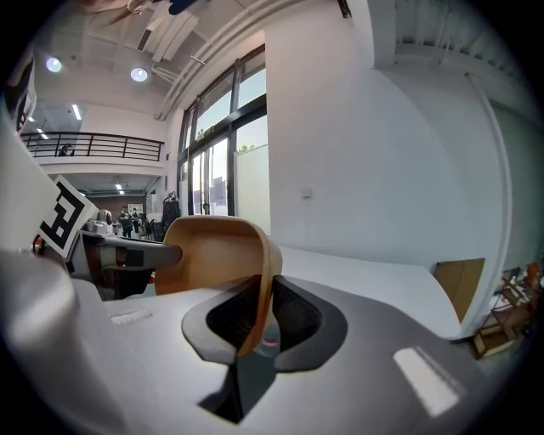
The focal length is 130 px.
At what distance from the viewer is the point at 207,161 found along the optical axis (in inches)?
91.91

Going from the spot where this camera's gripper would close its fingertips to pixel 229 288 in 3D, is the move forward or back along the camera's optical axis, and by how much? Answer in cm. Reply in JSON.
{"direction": "back", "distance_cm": 2.5}

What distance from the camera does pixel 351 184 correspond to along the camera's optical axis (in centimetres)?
84.6

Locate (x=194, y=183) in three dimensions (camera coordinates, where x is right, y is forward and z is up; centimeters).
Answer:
(-179.8, 271.2, 74.3)

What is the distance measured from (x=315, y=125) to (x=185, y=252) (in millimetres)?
1226

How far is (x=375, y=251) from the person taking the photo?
772 mm

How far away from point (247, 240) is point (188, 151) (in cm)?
368.2

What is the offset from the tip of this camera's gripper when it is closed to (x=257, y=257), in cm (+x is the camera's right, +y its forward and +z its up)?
(-0.8, 3.6, 0.5)

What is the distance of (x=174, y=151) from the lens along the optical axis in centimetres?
309.5

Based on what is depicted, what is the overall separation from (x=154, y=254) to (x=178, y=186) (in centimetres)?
421.2

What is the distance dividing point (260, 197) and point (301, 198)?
76.7 cm

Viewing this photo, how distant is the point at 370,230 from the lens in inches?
31.18

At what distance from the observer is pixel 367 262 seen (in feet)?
2.307

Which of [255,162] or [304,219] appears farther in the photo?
[255,162]

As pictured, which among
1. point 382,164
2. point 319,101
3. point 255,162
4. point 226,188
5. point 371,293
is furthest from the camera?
point 226,188

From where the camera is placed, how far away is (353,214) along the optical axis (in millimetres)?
856

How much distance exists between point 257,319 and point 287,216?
1.073m

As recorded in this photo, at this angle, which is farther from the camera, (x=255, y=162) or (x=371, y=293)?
(x=255, y=162)

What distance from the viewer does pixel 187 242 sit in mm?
163

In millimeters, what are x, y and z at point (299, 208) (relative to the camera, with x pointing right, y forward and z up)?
(245, 1087, 53)

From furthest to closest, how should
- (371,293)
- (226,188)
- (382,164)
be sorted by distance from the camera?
1. (226,188)
2. (382,164)
3. (371,293)

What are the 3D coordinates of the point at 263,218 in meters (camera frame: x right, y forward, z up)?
(-0.108, 1.728, -0.054)

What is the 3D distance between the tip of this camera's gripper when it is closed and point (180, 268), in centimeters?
13.6

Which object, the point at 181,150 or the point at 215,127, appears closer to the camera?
the point at 215,127

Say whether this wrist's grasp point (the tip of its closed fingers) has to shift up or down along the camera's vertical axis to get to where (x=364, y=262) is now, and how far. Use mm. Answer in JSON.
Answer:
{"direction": "down", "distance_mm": 264}

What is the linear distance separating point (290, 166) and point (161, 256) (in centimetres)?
112.3

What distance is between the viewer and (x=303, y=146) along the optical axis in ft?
3.328
